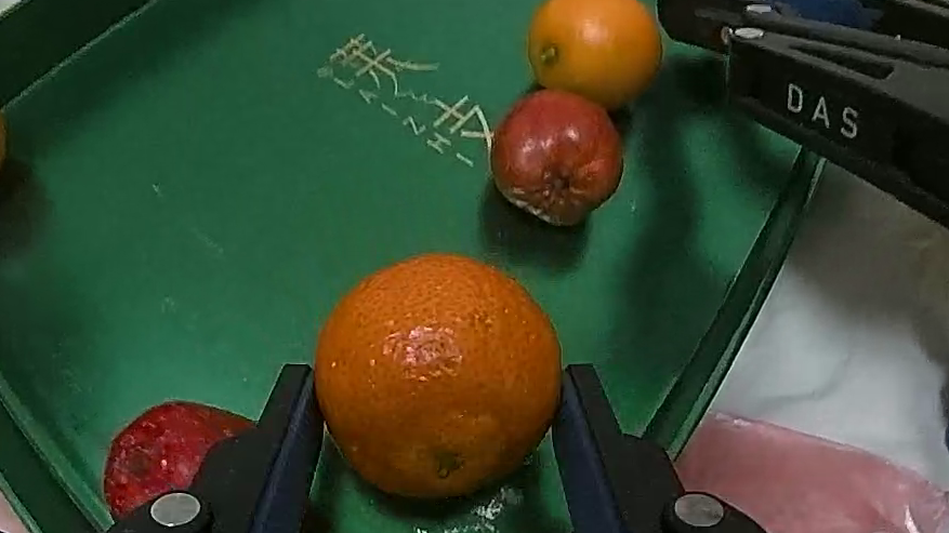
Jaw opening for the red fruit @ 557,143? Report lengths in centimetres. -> 3.2 centimetres
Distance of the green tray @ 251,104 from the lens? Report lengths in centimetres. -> 19.1 centimetres
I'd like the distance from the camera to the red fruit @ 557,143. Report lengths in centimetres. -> 15.2 centimetres
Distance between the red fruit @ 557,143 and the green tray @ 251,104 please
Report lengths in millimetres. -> 93 millimetres
